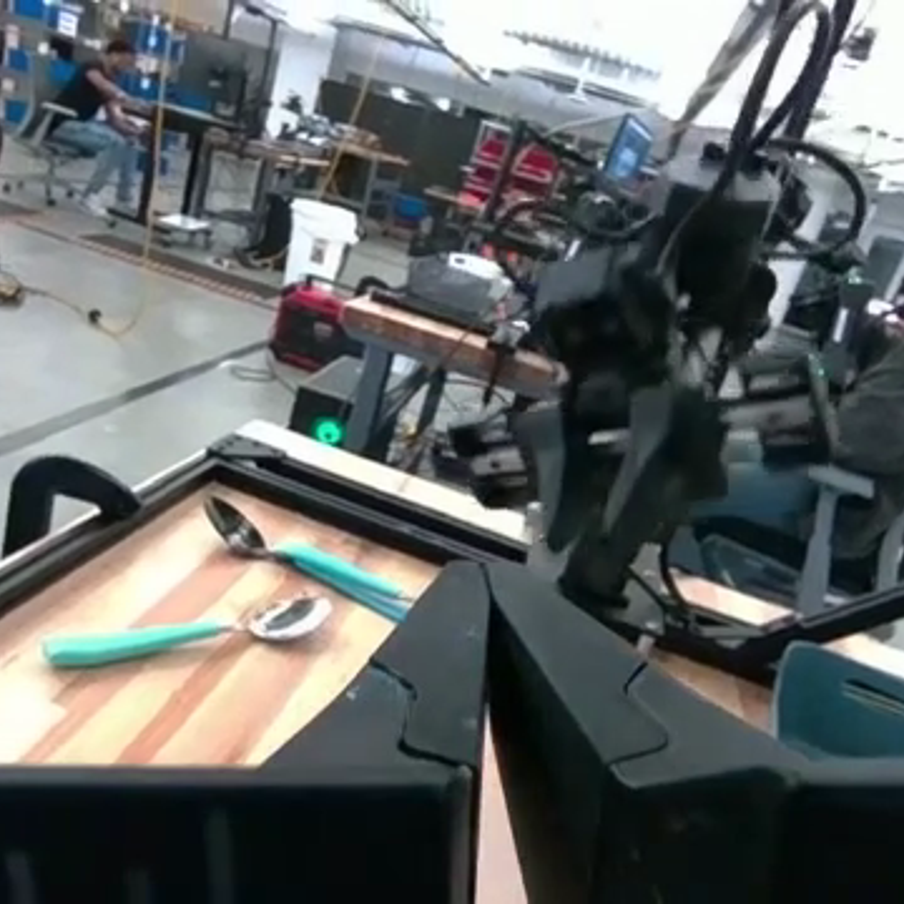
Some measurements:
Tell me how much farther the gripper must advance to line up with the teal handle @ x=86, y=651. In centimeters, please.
32.1 centimeters
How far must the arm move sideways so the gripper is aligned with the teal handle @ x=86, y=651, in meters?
left: 0.207 meters
